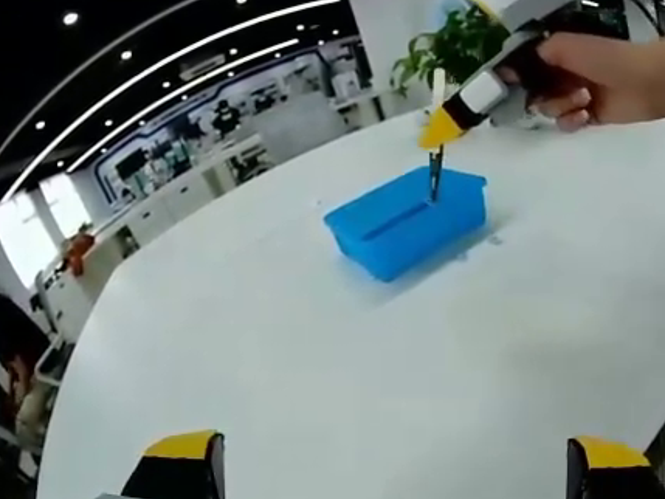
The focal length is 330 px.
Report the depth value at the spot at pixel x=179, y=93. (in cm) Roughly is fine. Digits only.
461

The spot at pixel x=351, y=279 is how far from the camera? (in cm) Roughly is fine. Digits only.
36

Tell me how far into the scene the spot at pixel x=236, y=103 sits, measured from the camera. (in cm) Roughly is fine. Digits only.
491

